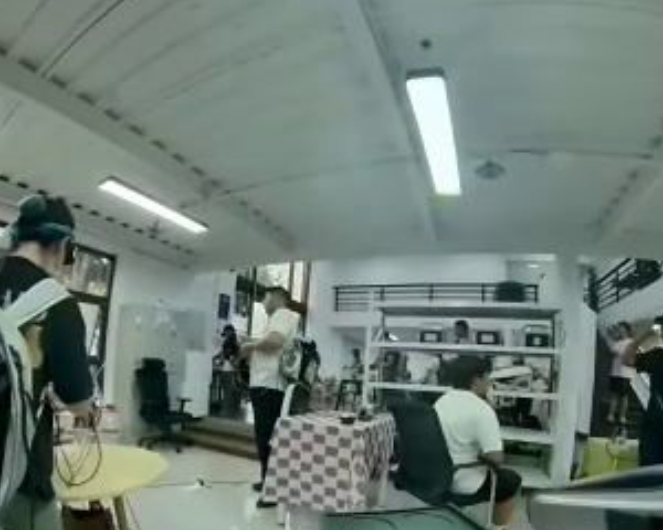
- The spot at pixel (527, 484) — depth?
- roughly 227.4 cm
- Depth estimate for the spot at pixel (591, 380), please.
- roughly 415.4 cm
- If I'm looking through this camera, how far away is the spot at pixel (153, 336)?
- roughly 410.0 cm
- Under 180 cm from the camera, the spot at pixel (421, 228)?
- nope
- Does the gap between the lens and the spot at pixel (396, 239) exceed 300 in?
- nope
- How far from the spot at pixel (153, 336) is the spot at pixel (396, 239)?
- roughly 336.9 cm
